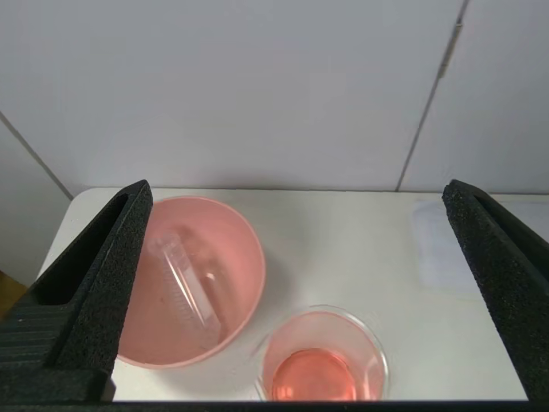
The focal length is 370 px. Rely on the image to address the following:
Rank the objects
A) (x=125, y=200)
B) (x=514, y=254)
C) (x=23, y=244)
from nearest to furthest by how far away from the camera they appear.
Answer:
1. (x=514, y=254)
2. (x=125, y=200)
3. (x=23, y=244)

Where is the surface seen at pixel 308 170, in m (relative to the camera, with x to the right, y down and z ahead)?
(0.037, -0.039, 0.406)

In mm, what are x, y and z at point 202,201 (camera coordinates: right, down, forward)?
(-67, -4, 341)

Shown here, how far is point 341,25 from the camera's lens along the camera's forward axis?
26.6cm

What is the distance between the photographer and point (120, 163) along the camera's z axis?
15.99 inches

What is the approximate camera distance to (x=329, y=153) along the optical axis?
0.381m

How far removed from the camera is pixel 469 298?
1.159ft

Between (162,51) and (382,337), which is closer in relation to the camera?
(162,51)

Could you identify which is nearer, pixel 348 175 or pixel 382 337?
pixel 382 337

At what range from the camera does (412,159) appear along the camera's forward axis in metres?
0.384

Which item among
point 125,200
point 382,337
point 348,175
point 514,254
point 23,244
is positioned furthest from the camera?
point 23,244

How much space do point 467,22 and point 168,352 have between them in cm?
34.4

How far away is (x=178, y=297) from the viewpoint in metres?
0.354

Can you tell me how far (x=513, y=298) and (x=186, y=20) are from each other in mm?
268

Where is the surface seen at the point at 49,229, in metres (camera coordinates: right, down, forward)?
(-0.358, 0.037, 0.579)

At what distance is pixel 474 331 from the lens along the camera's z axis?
337 millimetres

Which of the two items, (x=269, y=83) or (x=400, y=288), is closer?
(x=269, y=83)

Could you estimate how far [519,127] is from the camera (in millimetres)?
340

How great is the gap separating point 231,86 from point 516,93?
0.786 ft

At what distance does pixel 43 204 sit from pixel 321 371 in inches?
16.79

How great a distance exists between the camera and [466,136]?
0.353 metres

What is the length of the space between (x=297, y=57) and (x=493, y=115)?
0.187 m

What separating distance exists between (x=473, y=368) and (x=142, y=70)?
0.380m
